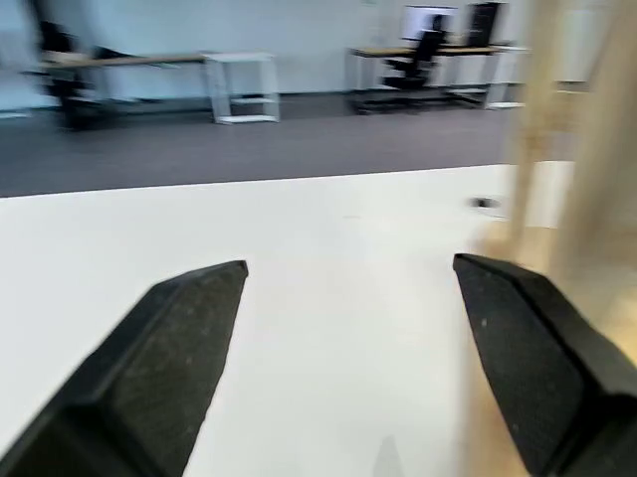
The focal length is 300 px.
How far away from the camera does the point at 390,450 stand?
0.19 meters

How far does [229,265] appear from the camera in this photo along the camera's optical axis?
9.2 cm

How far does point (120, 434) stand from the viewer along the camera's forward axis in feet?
0.16

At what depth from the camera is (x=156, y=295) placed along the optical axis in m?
0.06

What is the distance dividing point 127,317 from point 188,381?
1.9cm

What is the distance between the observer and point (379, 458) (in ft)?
0.60

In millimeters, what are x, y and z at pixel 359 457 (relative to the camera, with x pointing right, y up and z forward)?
(20, -124, 183)

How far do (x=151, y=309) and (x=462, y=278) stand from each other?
0.276 ft

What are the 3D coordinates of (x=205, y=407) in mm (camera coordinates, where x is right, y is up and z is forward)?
(-30, -38, 74)

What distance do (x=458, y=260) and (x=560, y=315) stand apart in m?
0.04

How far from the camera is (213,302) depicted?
0.08 meters

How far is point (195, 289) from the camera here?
7.1cm

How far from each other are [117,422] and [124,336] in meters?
0.01

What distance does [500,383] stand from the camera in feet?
0.24

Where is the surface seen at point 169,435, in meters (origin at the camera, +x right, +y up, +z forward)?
(-0.031, -0.036, 0.059)

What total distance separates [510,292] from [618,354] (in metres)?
0.02

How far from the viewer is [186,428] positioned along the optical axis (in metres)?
0.07
